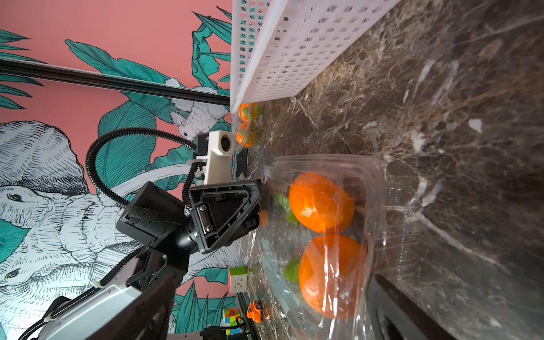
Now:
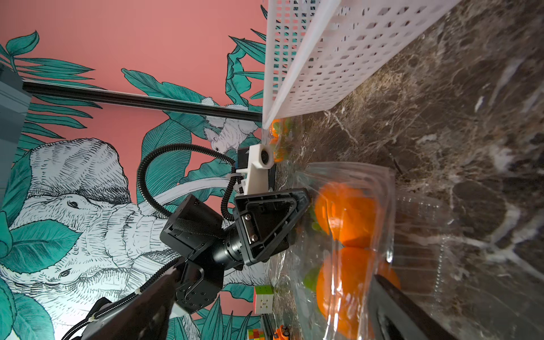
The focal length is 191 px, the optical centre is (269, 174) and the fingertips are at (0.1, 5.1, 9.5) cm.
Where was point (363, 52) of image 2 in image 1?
[318, 44]
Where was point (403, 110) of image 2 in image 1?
[354, 99]
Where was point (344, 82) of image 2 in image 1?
[304, 70]
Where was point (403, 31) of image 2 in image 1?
[352, 27]
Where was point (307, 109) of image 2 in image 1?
[273, 95]
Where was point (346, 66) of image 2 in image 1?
[305, 56]
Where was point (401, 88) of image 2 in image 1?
[353, 79]
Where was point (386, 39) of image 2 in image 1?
[337, 34]
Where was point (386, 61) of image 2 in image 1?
[341, 52]
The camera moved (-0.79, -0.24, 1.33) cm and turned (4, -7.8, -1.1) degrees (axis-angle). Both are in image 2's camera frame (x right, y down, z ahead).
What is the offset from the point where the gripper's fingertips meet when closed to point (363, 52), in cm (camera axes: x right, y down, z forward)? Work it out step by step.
In image 1: (318, 44)
Lens distortion: small
Corrected for the turn = (318, 44) rotated by (-4, 7.8, 1.1) degrees = (346, 59)
Shift in x = 346 - 363 = -17 px
Pixels from centre = 346 - 269 = 77 px
Depth = (focal length * move right - pixels from centre * move ahead) / shift = (191 * (-0.79) - 77 * 1.33) / (-17) = (-150.89 - 102.41) / (-17) = -253.3 / (-17) = 14.9 cm
Right of the camera: about 7.4 cm
Down from the camera: about -8.9 cm
Offset = (right, down, depth) - fingertips = (7.4, -8.9, 14.9) - (0.1, 5.1, 9.5) = (7.3, -14.0, 5.4) cm
Between the fingers? no
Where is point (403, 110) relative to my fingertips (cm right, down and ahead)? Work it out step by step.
In image 1: (354, 99)
Lens distortion: small
Corrected for the turn = (354, 99) rotated by (-4, 7.8, 1.1) degrees = (386, 111)
Shift in x = 386 - 403 = -17 px
Pixels from centre = 386 - 269 = 117 px
Depth = (focal length * move right - pixels from centre * move ahead) / shift = (191 * (-0.79) - 117 * 1.33) / (-17) = (-150.89 - 155.61) / (-17) = -306.5 / (-17) = 18.0 cm
Right of the camera: about 12.7 cm
Down from the camera: about -5.7 cm
Offset = (right, down, depth) - fingertips = (12.7, -5.7, 18.0) - (0.1, 5.1, 9.5) = (12.6, -10.8, 8.5) cm
Between the fingers? no
